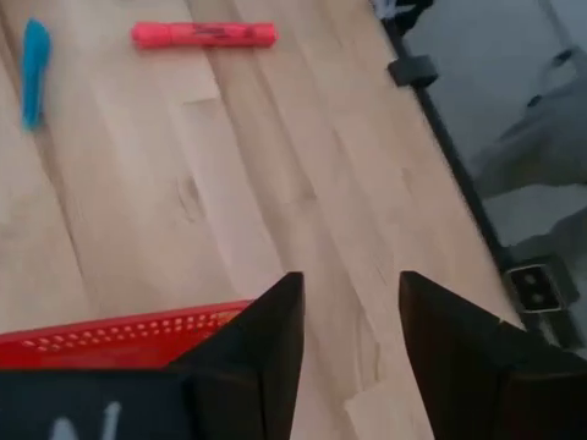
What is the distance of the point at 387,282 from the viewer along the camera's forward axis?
1.104 ft

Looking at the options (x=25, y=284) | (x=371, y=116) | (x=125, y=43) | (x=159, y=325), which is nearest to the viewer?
(x=159, y=325)

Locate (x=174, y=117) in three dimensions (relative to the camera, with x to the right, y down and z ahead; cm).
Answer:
(-9.5, -8.2, 32.5)

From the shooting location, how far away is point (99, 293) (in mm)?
274

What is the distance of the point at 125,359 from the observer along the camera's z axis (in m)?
0.267

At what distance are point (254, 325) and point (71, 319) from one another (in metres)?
0.241

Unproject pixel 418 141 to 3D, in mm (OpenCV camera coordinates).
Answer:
(126, -79, 390)

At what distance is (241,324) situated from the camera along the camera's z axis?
74mm

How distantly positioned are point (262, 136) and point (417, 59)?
0.199 meters

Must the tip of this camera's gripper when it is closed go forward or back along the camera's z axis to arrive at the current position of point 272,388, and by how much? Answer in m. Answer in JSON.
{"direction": "back", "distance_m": 0.044}

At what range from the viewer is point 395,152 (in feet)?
1.243

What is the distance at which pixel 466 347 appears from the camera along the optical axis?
6.6 centimetres

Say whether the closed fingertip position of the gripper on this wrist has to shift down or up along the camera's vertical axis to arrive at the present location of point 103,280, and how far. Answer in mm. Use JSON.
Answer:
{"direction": "down", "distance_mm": 21}

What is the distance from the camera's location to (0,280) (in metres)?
0.262

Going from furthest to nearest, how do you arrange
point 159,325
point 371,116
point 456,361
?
1. point 371,116
2. point 159,325
3. point 456,361

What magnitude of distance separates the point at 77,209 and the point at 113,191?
1.03 inches

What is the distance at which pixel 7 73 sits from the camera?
11.77 inches

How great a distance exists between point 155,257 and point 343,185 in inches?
6.52

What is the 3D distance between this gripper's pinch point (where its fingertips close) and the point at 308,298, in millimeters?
209

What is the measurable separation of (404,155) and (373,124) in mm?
43

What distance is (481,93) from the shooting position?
1519mm

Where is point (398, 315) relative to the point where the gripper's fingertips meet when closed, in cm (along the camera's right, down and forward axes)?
(7.2, 6.1, 22.1)

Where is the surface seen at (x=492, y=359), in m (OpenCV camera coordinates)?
(0.031, 0.022, 0.060)

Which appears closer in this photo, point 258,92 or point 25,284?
point 25,284

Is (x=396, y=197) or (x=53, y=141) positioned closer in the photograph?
(x=53, y=141)

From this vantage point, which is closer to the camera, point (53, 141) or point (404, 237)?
point (53, 141)

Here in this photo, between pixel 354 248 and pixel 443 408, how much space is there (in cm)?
26.1
